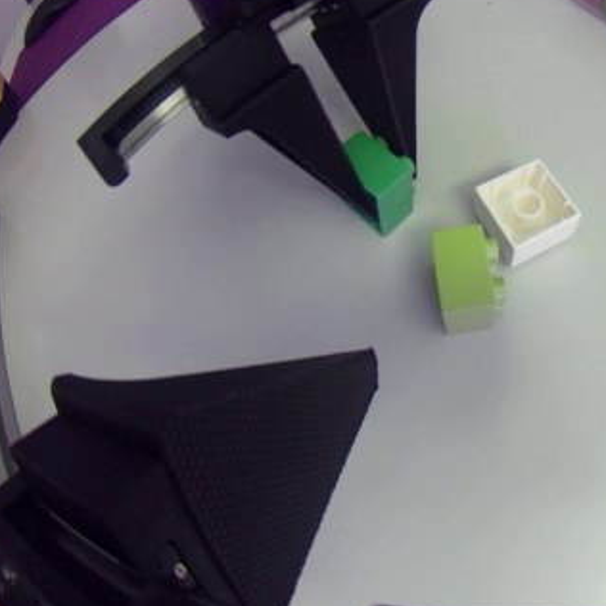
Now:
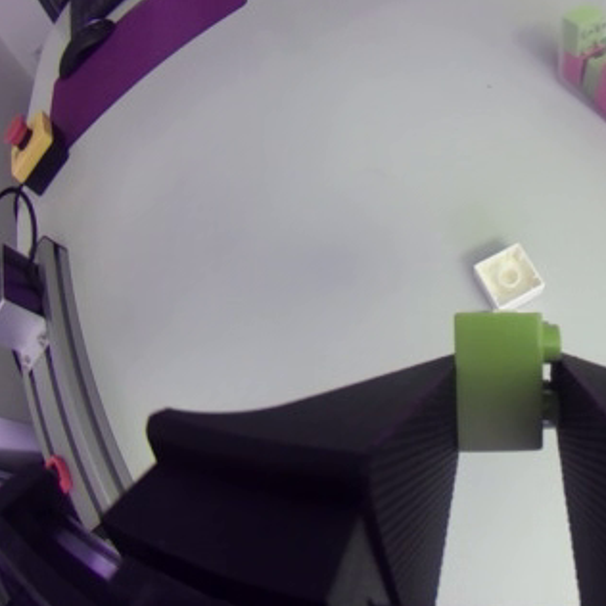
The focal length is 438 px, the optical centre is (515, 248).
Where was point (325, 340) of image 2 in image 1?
[262, 302]
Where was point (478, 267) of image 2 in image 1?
[481, 189]
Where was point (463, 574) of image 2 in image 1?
out of view
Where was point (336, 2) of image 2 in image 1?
out of view
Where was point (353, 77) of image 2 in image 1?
out of view
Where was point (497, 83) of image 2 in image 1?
[503, 1]
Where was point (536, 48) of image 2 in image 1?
out of view
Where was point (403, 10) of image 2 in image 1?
out of view
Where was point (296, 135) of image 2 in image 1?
hidden
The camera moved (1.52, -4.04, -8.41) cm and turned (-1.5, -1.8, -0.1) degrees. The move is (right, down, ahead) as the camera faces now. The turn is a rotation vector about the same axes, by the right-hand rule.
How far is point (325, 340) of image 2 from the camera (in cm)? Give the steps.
In image 1: (262, 302)
Lens distortion: too large to triangulate
Estimated depth ≈ 26.1 cm
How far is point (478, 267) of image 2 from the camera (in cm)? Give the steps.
In image 1: (481, 189)
Lens distortion: small
Corrected for the turn = (481, 189) rotated by (1.5, 1.8, 0.1) degrees = (495, 177)
Disparity in y = 177 − 267 = -90 px
Pixels from centre = 177 − 248 = -71 px
Depth = (focal length × move down − pixels from centre × move ahead) ÷ disparity = (438 × (-4.04) − (-71) × (-8.41)) ÷ (-90) = (-1769.52 − 597.11) ÷ (-90) = -2366.63 ÷ (-90) = 26.3 cm
